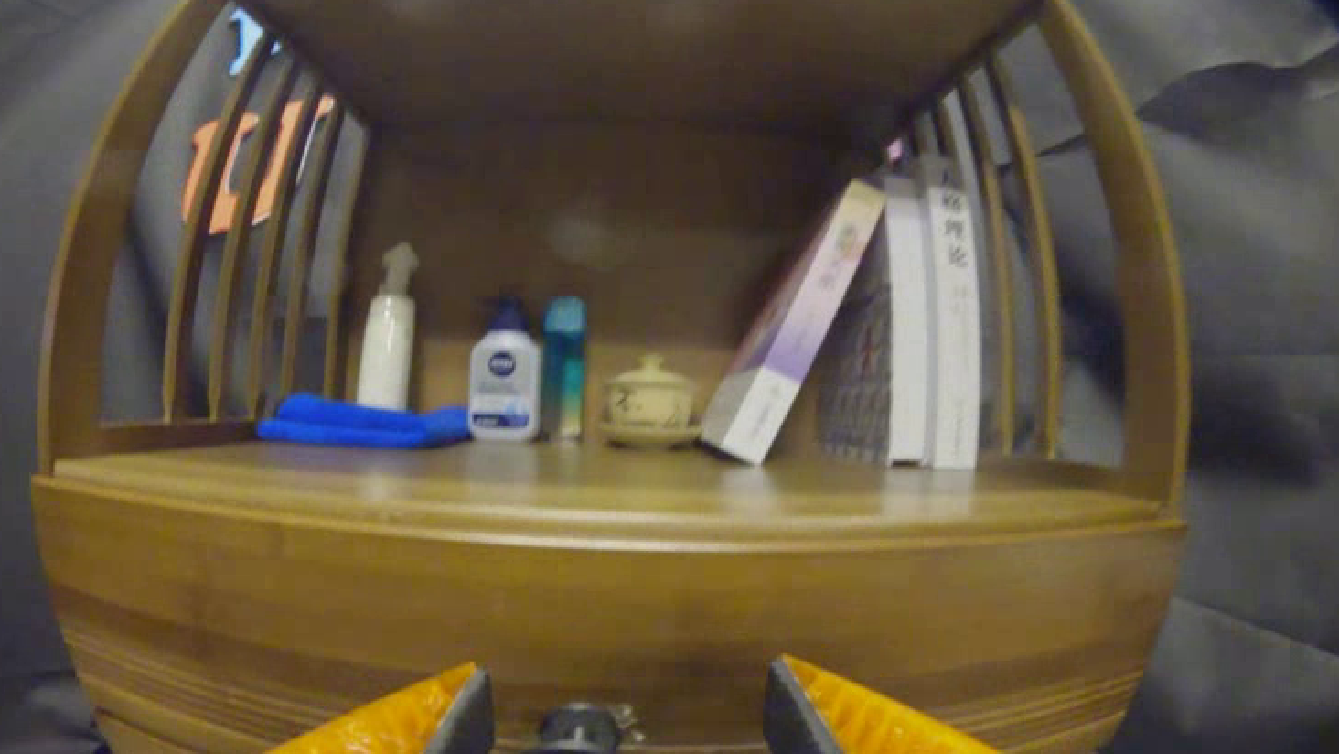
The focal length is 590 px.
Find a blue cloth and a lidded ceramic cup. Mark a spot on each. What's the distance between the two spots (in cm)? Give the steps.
Blue cloth: pixel (361, 420), depth ≈ 38.7 cm
Lidded ceramic cup: pixel (648, 398), depth ≈ 45.1 cm
Difference across the image ≈ 20.6 cm
Depth difference = 45.1 − 38.7 = 6.4 cm
Distance = √(difference across the image² + depth difference²) = √(20.6² + 6.4²) = 21.6 cm
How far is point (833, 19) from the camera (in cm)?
29.7
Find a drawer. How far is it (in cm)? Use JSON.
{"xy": [617, 632], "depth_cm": 17.9}
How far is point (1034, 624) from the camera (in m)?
0.184
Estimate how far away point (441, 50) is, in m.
0.359
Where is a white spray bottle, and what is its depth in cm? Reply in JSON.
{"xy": [386, 332], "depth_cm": 47.7}
